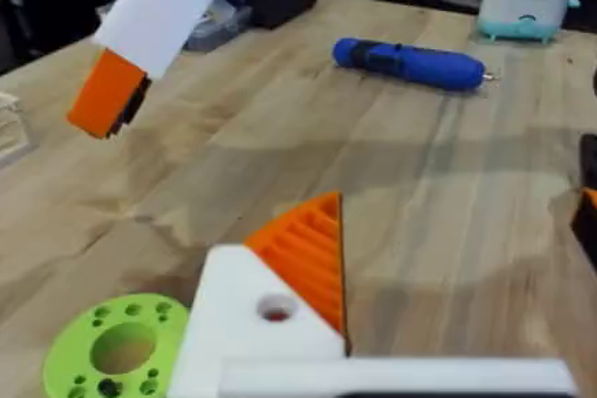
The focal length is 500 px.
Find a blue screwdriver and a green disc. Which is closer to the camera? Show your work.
Blue screwdriver: at (449, 70), depth: about 63.5 cm
Green disc: at (110, 358), depth: about 31.6 cm
Comparison: 31.6 < 63.5
Answer: green disc
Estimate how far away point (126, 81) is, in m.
0.235
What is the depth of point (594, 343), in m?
0.347
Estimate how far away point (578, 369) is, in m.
0.328
